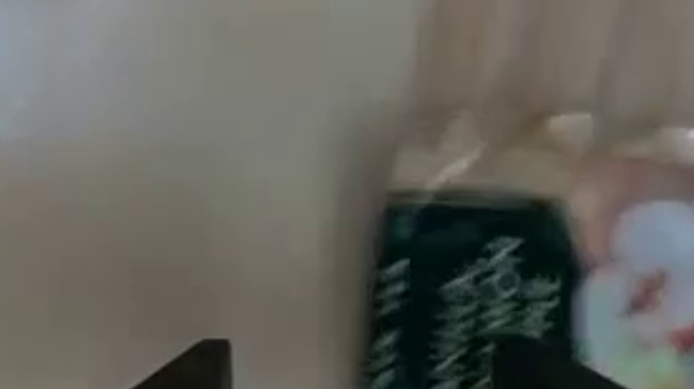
> I want to know how far the spot at (212, 307) is from the camera. Answer in mm. Roughly is fine.
About 110 millimetres
> What is the true 3D distance from the spot at (305, 161) to the spot at (38, 227) (mm)? Roughly is fine.
About 36 millimetres
> How far into the scene is the spot at (21, 242), counting from the camera (mm)? Roughly is fine.
About 104 millimetres
> Give me the range from the camera to the spot at (609, 184). Answer in mm. Roughly is fine.
About 117 millimetres
> From this vantage point, how far off is the spot at (290, 202) (mm)? Roughly is fine.
About 109 millimetres
> Is distance camera to the spot at (305, 161) smaller than 200 millimetres? (yes/no)
Yes
> What's the distance from my viewpoint to the spot at (38, 227) (mm)? Roughly is fine.
About 104 millimetres
> What's the depth of the spot at (199, 232) in this frame (mm)? Roughly is fine.
About 108 millimetres
